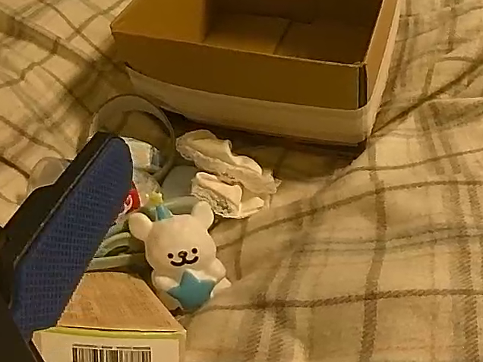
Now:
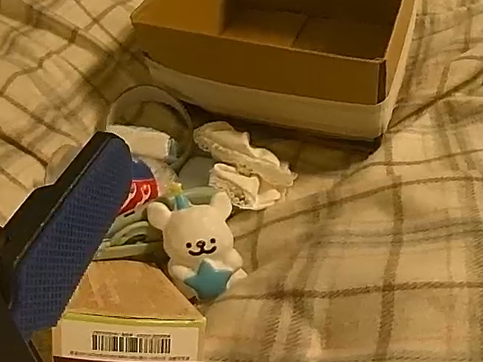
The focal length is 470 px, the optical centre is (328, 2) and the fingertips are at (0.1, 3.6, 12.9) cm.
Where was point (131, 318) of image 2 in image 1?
[110, 331]
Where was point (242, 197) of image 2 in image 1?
[225, 206]
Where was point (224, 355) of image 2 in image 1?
out of view
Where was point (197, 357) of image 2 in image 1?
out of view
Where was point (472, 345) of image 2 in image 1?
[457, 354]
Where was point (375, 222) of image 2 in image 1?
[358, 229]
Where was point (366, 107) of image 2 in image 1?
[347, 112]
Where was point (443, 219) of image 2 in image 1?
[427, 225]
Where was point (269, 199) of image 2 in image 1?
[253, 207]
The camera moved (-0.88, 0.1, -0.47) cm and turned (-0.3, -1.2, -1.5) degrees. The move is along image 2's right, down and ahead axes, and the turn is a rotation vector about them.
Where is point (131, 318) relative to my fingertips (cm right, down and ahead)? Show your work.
Match in image 1: (110, 331)
Lens distortion: too large to triangulate
Estimated depth: about 16.0 cm
Right of the camera: about -8.8 cm
Down from the camera: about 14.1 cm
Offset = (right, down, depth) - fingertips = (-8.8, 14.1, 16.0) - (0.1, 3.6, 12.9) = (-8.9, 10.5, 3.1) cm
Would the fingertips close on that exact spot? no
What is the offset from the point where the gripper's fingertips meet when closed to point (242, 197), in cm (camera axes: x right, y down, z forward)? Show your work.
Match in image 1: (225, 206)
Lens distortion: too large to triangulate
Estimated depth: about 31.1 cm
Right of the camera: about -6.2 cm
Down from the camera: about 13.9 cm
Offset = (right, down, depth) - fingertips = (-6.2, 13.9, 31.1) - (0.1, 3.6, 12.9) = (-6.3, 10.3, 18.2) cm
Would the fingertips close on that exact spot? no
